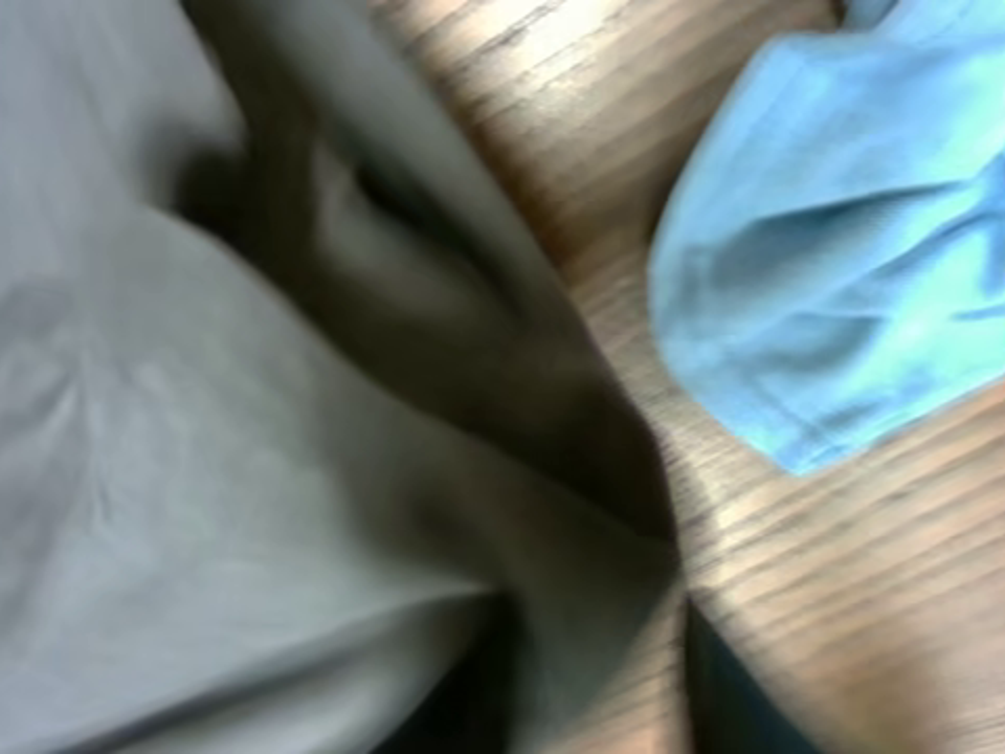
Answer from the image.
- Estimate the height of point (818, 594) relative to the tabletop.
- roughly 0 mm
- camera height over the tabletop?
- roughly 167 mm
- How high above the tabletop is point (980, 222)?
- roughly 15 mm
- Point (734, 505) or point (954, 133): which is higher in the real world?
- point (954, 133)
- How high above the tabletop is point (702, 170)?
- roughly 18 mm
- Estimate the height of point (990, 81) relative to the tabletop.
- roughly 32 mm
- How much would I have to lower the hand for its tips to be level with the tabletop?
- roughly 96 mm
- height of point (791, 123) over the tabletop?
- roughly 20 mm
